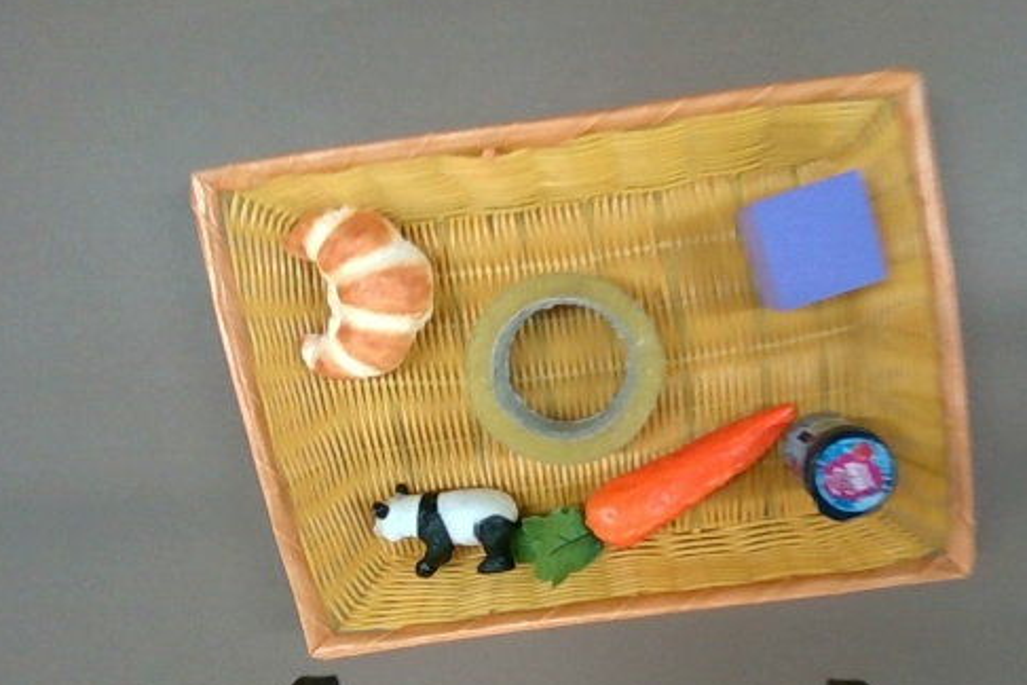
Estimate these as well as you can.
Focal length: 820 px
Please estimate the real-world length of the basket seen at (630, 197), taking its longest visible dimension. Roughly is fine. ~40 cm
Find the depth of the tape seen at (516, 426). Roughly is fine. ~47 cm
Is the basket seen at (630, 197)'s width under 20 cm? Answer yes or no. no
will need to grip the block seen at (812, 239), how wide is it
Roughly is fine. ~7 cm
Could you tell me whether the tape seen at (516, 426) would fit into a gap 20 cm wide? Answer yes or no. yes
